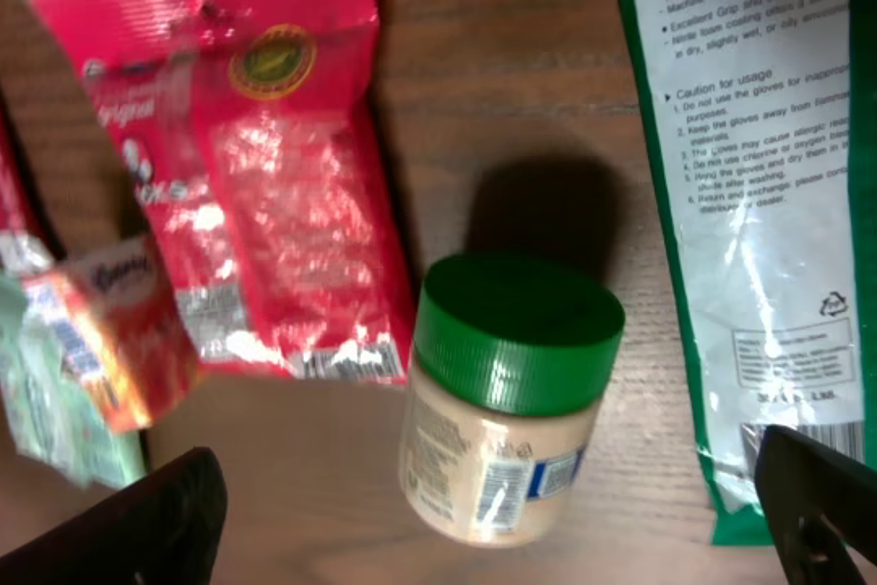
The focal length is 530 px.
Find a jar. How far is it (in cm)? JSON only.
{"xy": [520, 322], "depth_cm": 15.1}
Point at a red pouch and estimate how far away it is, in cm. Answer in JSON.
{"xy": [228, 80], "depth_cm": 16.9}
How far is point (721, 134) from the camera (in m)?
0.153
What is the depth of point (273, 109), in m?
0.168
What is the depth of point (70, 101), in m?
0.229
